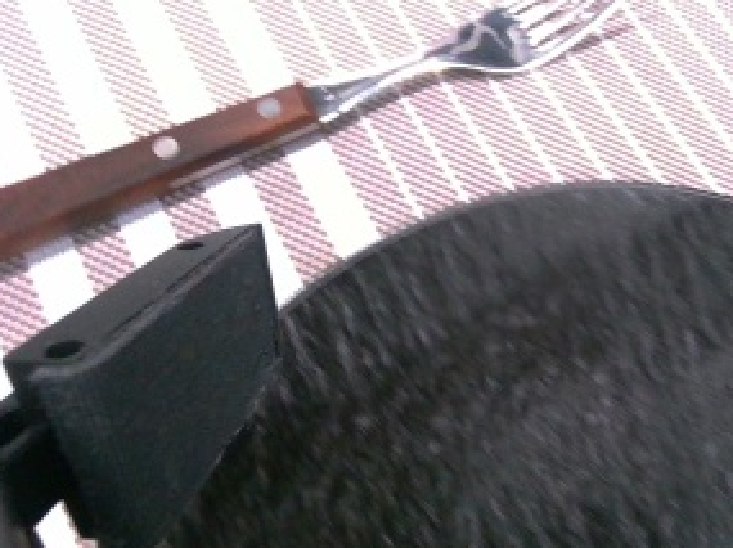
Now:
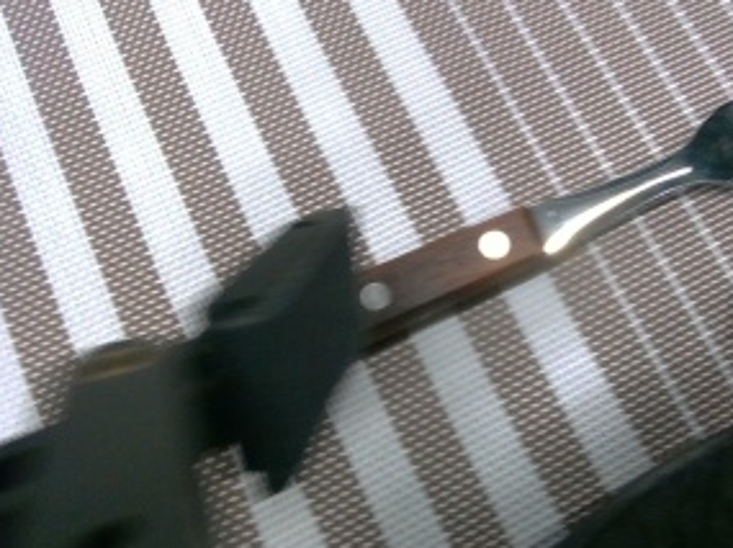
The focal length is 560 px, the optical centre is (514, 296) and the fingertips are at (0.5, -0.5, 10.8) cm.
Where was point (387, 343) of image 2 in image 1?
[182, 194]
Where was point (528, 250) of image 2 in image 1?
[297, 111]
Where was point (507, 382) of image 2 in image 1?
[284, 222]
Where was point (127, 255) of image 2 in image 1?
out of view
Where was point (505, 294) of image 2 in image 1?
[289, 157]
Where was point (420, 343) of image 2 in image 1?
[212, 194]
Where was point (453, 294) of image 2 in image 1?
[233, 148]
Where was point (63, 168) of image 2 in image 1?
out of view
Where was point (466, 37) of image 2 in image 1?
out of view
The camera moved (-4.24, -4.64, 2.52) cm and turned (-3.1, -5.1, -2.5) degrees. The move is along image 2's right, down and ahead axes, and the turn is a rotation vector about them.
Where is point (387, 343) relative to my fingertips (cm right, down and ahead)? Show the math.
Match in image 1: (182, 194)
Lens distortion: small
Without the rotation = (182, 194) rotated by (3.1, 5.1, 2.5) degrees = (248, 155)
Shift in y = 155 - 343 = -188 px
Pixels from centre = 155 - 296 = -141 px
Depth = (focal length * move down - pixels from centre * move ahead) / shift = (560 * (-4.64) - (-141) * 2.52) / (-188) = (-2598.4 - (-355.32)) / (-188) = -2243.08 / (-188) = 11.9 cm
Right of the camera = (x - centre x) * depth / focal length = (387 - 514) * 11.9 / 560 = -2.7 cm
Down from the camera = (y - centre y) * depth / focal length = (343 - 296) * 11.9 / 560 = 1.0 cm
From the fingertips = (right, down, depth) - fingertips = (-2.7, 1.0, 11.9) - (0.5, -0.5, 10.8) = (-3.2, 1.5, 1.1) cm
Is that point where the fingertips would close? maybe
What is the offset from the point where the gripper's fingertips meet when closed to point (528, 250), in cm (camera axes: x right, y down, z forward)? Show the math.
Match in image 1: (297, 111)
Lens distortion: small
Without the rotation = (297, 111) rotated by (3.1, 5.1, 2.5) degrees = (358, 75)
Shift in y = 75 - 250 = -175 px
Pixels from centre = 75 - 296 = -221 px
Depth = (focal length * move down - pixels from centre * move ahead) / shift = (560 * (-4.64) - (-221) * 2.52) / (-175) = (-2598.4 - (-556.92)) / (-175) = -2041.48 / (-175) = 11.7 cm
Right of the camera = (x - centre x) * depth / focal length = (528 - 514) * 11.7 / 560 = 0.3 cm
Down from the camera = (y - centre y) * depth / focal length = (250 - 296) * 11.7 / 560 = -1.0 cm
From the fingertips = (right, down, depth) - fingertips = (0.3, -1.0, 11.7) - (0.5, -0.5, 10.8) = (-0.2, -0.5, 0.9) cm
Is that point where the fingertips would close? maybe
